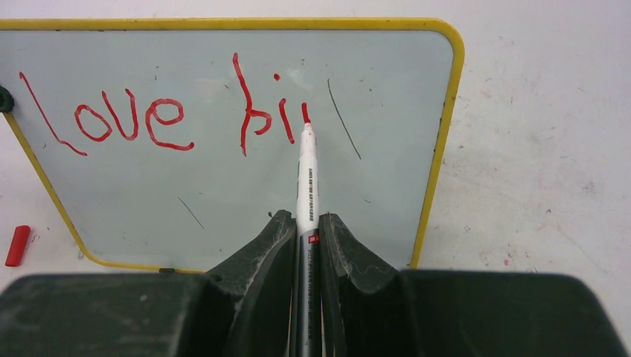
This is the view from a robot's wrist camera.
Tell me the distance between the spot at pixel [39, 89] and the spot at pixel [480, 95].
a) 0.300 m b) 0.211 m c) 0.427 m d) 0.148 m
c
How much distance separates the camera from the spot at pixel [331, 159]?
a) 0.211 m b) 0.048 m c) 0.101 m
a
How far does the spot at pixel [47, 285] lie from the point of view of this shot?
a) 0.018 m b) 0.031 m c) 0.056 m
b
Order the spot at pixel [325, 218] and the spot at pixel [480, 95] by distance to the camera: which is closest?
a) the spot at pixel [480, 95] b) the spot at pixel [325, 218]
b
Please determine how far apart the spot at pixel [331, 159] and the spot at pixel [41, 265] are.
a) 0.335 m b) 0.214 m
a
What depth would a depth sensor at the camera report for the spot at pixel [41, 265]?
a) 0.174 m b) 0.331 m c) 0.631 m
b
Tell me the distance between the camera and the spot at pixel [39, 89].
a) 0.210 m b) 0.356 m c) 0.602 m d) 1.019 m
a
